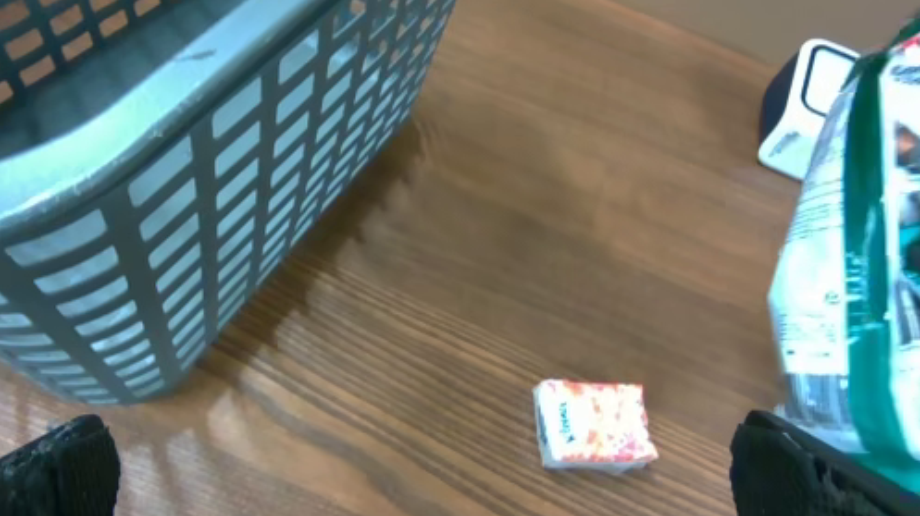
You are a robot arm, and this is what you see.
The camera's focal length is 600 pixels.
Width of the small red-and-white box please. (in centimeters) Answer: Maybe 7.3cm.
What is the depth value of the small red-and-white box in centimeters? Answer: 39.0cm.
